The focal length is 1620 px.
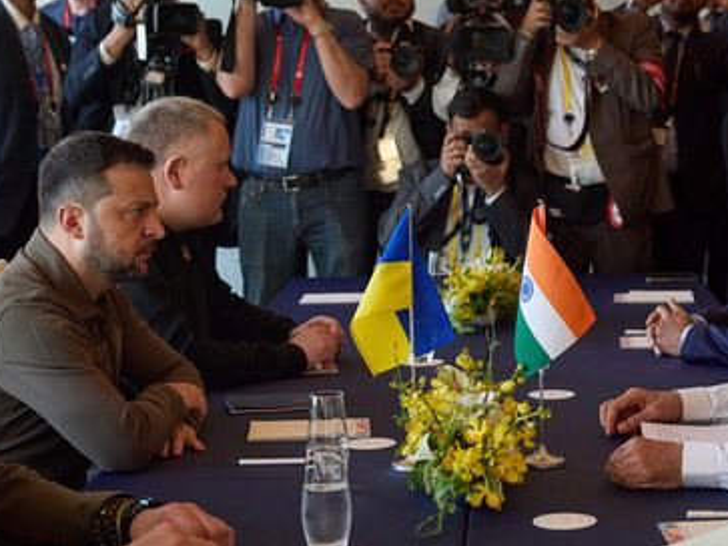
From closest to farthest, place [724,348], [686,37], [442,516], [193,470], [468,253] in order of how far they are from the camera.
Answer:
[442,516] < [193,470] < [724,348] < [468,253] < [686,37]

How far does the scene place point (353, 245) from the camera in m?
6.15

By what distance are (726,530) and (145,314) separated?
183 centimetres

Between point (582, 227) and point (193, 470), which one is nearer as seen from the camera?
point (193, 470)

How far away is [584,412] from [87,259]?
1032 millimetres

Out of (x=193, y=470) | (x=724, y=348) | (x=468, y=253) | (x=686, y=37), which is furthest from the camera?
(x=686, y=37)

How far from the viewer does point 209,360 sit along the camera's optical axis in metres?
3.67

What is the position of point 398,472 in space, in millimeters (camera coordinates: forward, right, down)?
(2752, 58, 339)

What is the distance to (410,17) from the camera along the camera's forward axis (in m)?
6.74

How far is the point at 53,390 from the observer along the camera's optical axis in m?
2.92

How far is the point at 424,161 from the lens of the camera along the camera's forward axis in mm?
6079

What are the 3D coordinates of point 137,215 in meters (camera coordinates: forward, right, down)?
(3.26, -0.45, -0.11)

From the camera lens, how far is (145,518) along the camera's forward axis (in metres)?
2.33

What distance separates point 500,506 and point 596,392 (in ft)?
3.44

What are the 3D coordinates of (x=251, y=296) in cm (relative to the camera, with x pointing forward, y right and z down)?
(629, -43, 9)

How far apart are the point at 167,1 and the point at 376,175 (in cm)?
105

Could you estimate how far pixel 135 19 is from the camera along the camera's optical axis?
616cm

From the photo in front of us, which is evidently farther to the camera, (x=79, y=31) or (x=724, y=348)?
(x=79, y=31)

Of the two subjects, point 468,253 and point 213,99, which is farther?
point 213,99

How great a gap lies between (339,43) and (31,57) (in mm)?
1160

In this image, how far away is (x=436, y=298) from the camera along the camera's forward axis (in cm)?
326

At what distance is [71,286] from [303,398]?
0.60 meters

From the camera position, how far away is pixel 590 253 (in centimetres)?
594
